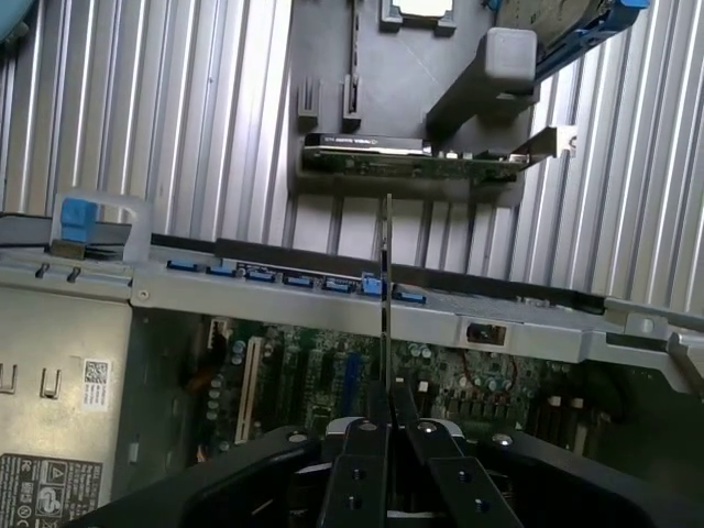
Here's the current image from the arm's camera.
Between the surface at <323, 50> and the surface at <375, 420>, the nearer to the camera turns out to be the surface at <375, 420>.
The distance from the camera to the surface at <278, 256> is 36 cm.
Straight-line distance, the surface at <278, 256> to the surface at <323, 50>: 18 cm.
Going straight from the surface at <616, 393> to the surface at <165, 158> covers 41 cm.
distance from the surface at <475, 188> to the surface at <251, 121> is roughly 20 cm
The surface at <616, 393> has a depth from the camera of 34 cm.
From the viewpoint of this photo, the surface at <165, 158> is 36 cm away.
